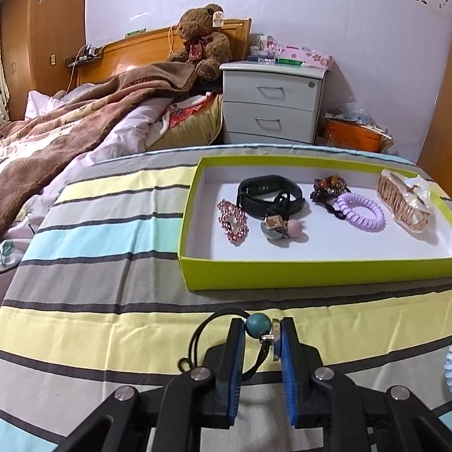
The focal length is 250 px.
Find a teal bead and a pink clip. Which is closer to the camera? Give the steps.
Teal bead: pixel (257, 325), depth ≈ 11.6 cm
Pink clip: pixel (233, 221), depth ≈ 22.0 cm
Depths: 11.6 < 22.0
Closer: teal bead
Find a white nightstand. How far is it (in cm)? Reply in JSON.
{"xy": [273, 103], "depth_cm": 83.0}
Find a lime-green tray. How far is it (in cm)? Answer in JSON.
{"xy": [326, 271], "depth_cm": 16.6}
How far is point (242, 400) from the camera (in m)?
0.129
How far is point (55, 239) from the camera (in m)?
0.201
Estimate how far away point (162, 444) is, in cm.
4.7
